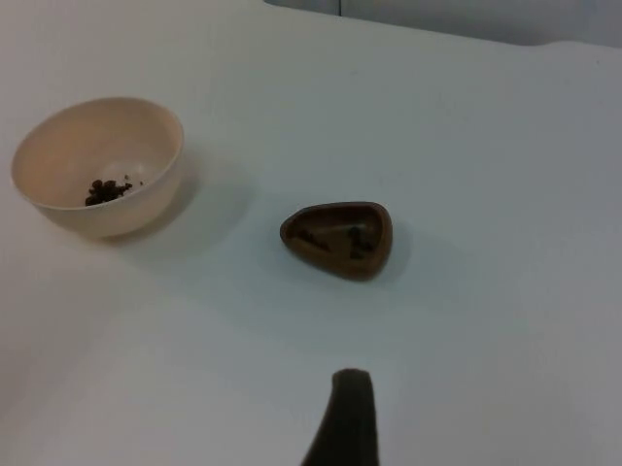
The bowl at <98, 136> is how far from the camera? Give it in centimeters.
about 56.5cm
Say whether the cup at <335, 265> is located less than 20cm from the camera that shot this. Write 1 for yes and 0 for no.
0
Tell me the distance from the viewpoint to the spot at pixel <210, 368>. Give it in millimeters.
about 442mm
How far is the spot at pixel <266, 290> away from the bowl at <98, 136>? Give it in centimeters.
about 23.1cm
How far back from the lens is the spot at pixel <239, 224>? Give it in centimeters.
about 53.6cm
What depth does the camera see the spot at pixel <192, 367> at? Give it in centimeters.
about 44.3cm
